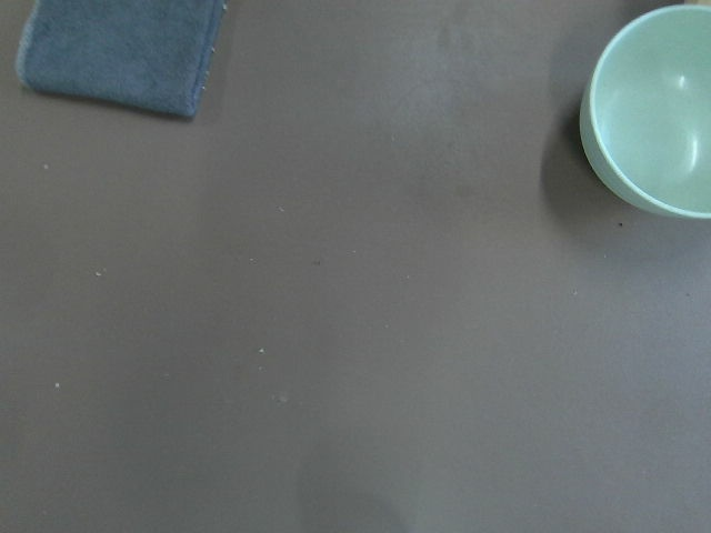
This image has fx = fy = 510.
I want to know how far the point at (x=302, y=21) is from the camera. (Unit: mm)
Somewhere near 366mm.
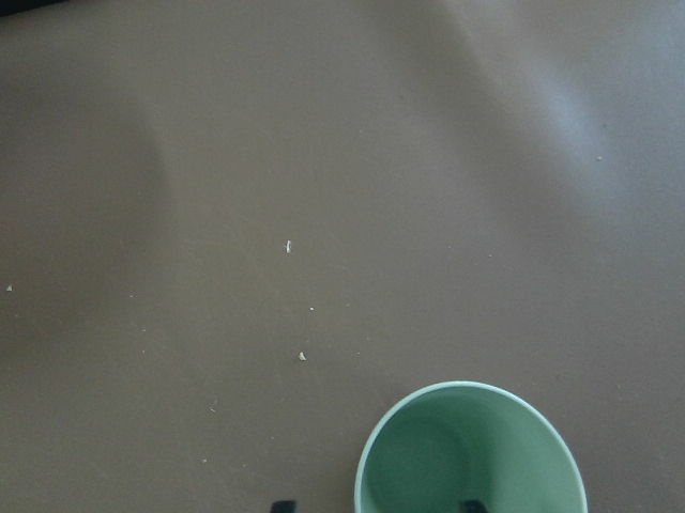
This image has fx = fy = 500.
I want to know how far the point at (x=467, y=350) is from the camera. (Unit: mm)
Somewhere near 267mm.
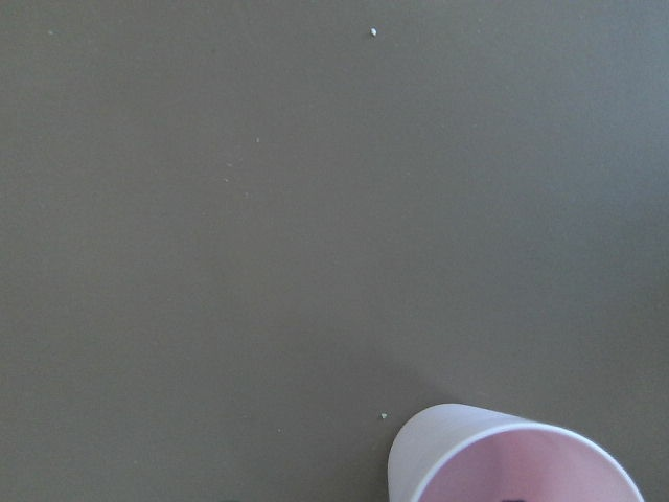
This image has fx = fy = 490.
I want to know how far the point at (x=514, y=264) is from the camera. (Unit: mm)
Somewhere near 236mm.
